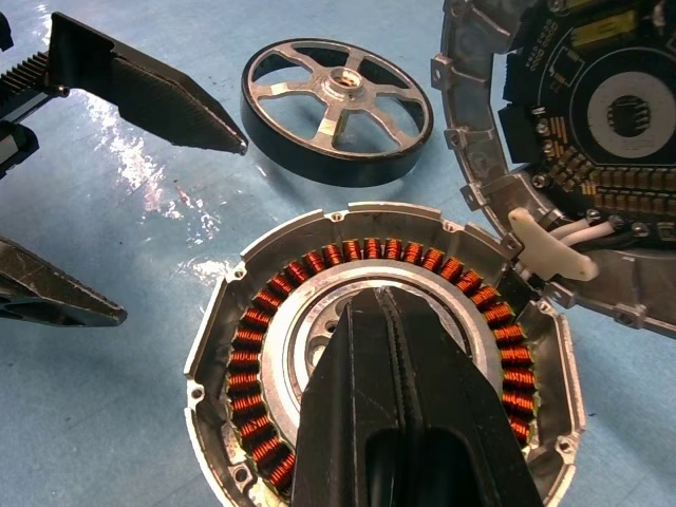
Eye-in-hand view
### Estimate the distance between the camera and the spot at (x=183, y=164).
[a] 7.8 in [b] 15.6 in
a

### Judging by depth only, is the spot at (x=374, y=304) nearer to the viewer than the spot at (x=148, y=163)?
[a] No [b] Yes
b

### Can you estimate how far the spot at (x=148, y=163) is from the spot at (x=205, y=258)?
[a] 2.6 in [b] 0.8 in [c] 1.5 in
a

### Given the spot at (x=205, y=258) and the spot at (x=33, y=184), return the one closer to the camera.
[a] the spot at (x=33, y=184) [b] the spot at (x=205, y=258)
b

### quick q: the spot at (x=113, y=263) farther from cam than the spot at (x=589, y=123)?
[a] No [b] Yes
b

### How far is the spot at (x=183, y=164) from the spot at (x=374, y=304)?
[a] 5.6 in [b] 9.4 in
a

